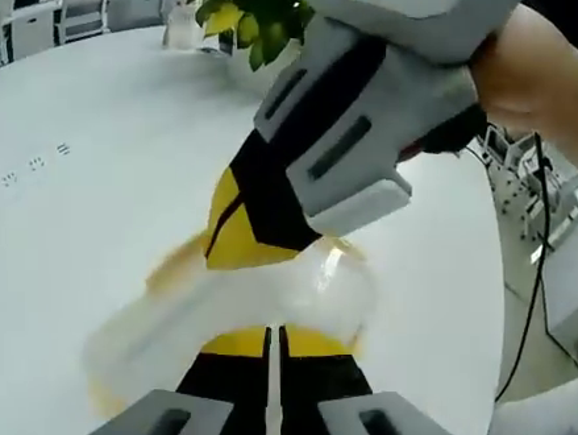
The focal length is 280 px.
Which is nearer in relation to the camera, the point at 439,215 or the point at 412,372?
the point at 412,372

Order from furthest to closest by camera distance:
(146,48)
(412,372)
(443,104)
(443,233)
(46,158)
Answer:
1. (146,48)
2. (443,233)
3. (46,158)
4. (412,372)
5. (443,104)

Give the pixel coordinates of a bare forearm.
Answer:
[577, 114]

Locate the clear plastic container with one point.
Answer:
[256,311]

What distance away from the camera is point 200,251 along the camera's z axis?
23.8 cm

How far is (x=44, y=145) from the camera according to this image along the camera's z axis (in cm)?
25.1

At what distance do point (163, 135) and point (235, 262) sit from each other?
0.931 ft

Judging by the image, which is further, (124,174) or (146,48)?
(146,48)

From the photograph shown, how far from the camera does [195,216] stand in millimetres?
262

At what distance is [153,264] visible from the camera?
21.4 cm

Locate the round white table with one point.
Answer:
(17, 265)

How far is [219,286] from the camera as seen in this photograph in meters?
0.222

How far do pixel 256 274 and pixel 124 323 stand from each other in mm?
120

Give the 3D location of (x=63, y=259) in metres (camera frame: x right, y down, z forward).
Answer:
(-0.193, 0.041, 0.182)

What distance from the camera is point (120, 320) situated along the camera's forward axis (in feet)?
0.565

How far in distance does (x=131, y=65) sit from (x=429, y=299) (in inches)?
26.77

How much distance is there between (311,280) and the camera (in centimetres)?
25.4

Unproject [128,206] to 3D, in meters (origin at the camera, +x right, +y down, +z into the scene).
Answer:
(-0.158, -0.009, 0.243)

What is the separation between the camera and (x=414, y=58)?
68 millimetres

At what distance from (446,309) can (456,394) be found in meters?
0.104
